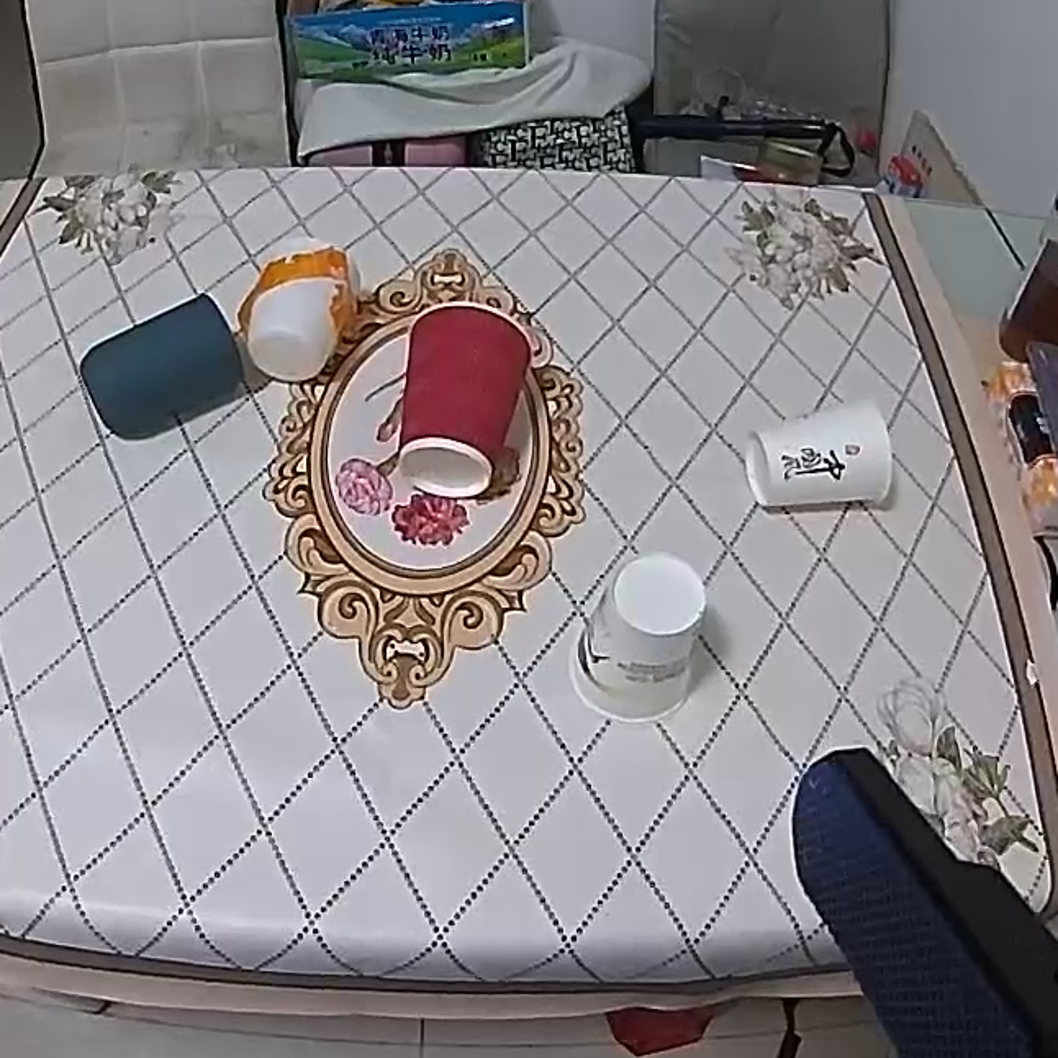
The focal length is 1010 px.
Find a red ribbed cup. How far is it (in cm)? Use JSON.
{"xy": [457, 400], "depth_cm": 66.2}
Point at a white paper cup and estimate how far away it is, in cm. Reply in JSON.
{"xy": [641, 637], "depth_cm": 52.6}
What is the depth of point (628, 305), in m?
0.81
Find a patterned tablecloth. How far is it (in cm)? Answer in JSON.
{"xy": [215, 760], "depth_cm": 57.4}
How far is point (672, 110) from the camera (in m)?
1.52
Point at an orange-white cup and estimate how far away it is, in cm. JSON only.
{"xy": [297, 310], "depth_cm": 72.8}
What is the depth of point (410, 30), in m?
1.35
